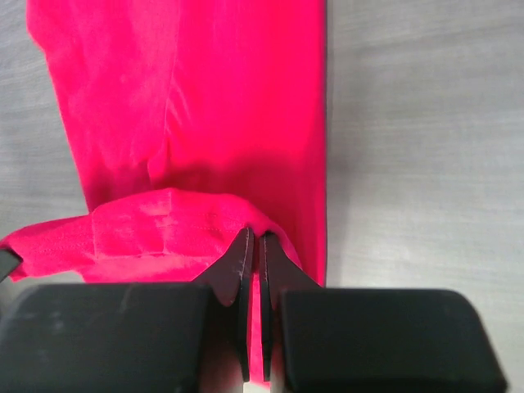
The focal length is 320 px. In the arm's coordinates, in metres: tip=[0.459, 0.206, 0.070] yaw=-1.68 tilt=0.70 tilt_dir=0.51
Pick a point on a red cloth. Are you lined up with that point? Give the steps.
Red cloth: pixel (191, 98)
Going straight down, the gripper lands at: (286, 210)
Error right in the picture ≈ -0.061 m
Error up in the picture ≈ 0.059 m
Picture right, in the arm's axes = (cos(yaw), sin(yaw)) = (cos(-1.68), sin(-1.68)) = (-0.109, -0.994)
Picture up, in the arm's axes = (-sin(yaw), cos(yaw)) = (0.994, -0.109)
Move = error right * picture right + error up * picture up = -0.061 * (-0.109, -0.994) + 0.059 * (0.994, -0.109) = (0.065, 0.054) m
Goal = tip + move = (0.459, 0.206) + (0.065, 0.054) = (0.524, 0.260) m
Distance to move = sqrt(0.065^2 + 0.054^2) = 0.085 m
Lined up (within 0.02 m)? 0.085 >= 0.02, so no
